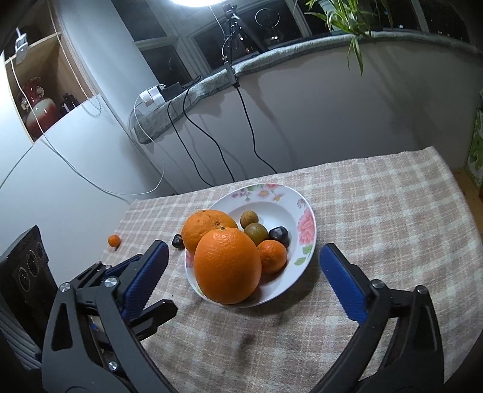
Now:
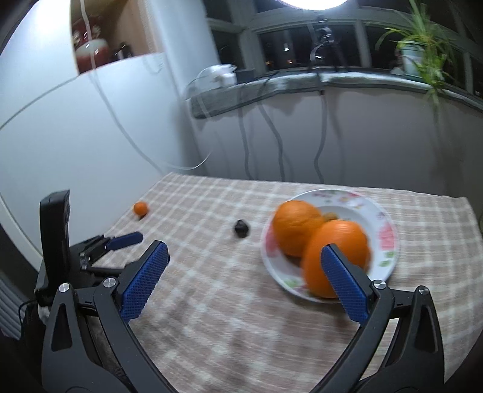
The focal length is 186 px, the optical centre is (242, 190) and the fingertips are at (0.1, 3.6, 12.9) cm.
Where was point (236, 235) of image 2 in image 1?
[178, 249]
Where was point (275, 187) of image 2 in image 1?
[211, 193]
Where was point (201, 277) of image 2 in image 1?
[155, 290]
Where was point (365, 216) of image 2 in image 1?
[286, 207]
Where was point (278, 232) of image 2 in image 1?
[186, 245]
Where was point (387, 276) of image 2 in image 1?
[298, 277]
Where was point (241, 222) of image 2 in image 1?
[176, 237]
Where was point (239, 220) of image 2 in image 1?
[175, 235]
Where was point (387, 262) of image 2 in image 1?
[302, 259]
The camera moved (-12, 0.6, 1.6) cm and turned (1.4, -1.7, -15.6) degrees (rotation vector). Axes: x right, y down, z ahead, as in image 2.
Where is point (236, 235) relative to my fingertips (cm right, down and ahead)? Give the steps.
In image 1: (178, 249)
Lens distortion: too large to triangulate
Estimated depth ≈ 29.2 cm
Right of the camera = (x - centre x) · depth / focal length = (236 - 242) · 29.2 / 186 = -0.9 cm
Down from the camera = (y - centre y) · depth / focal length = (235 - 190) · 29.2 / 186 = 7.1 cm
Offset = (right, down, depth) - fingertips = (-0.9, 7.1, 29.2) - (0.1, 3.6, 12.9) = (-1.0, 3.5, 16.3) cm
Between the fingers? no
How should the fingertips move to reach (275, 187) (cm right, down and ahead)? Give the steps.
In image 1: (211, 193)
Lens distortion: small
With the camera's turn undone = (211, 193) rotated by (-1.4, 1.7, 15.6) degrees = (216, 190)
Parallax in x = 216 - 275 = -59 px
Pixels from centre = 216 - 242 = -26 px
Depth = (focal length · move right - pixels from centre · move ahead) / parallax = (186 · (-12) - (-26) · 1.6) / (-59) = (-2232 - (-41.6)) / (-59) = -2190.4 / (-59) = 37.1 cm
Right of the camera = (x - centre x) · depth / focal length = (275 - 242) · 37.1 / 186 = 6.6 cm
Down from the camera = (y - centre y) · depth / focal length = (187 - 190) · 37.1 / 186 = -0.6 cm
Offset = (right, down, depth) - fingertips = (6.6, -0.6, 37.1) - (0.1, 3.6, 12.9) = (6.5, -4.2, 24.2) cm
Between the fingers? no
